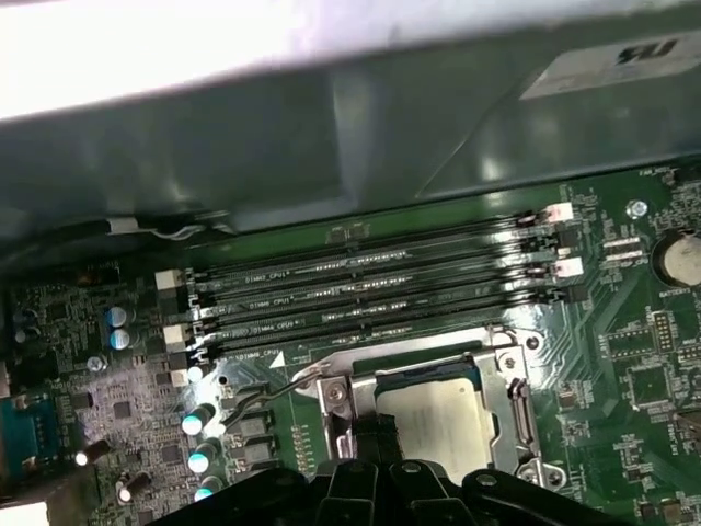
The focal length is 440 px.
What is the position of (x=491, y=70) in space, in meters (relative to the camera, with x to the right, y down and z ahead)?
(0.021, -0.029, 0.064)

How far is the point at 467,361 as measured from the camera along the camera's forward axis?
0.173 metres

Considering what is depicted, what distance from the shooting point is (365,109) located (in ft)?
0.241

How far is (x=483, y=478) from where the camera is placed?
108 mm

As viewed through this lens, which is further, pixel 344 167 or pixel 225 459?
pixel 225 459

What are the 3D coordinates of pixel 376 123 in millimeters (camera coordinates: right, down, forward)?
(5, -27, 81)

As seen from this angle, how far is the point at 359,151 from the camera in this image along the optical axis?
3.84 inches

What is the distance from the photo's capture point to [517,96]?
7.6 cm

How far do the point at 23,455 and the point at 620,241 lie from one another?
251 mm

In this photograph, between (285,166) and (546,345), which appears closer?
(285,166)

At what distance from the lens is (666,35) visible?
60mm

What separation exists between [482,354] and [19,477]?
0.601 ft

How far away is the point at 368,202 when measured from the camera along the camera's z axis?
16.1 cm

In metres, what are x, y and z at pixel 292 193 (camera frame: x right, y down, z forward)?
(-0.017, -0.022, 0.132)

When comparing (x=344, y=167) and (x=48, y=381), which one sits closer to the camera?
(x=344, y=167)

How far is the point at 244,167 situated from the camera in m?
0.098

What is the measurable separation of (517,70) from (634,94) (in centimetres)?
3.6

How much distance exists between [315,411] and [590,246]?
13.1 centimetres

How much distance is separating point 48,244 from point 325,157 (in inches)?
3.31

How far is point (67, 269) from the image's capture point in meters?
0.175

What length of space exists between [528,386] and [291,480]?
4.27 inches
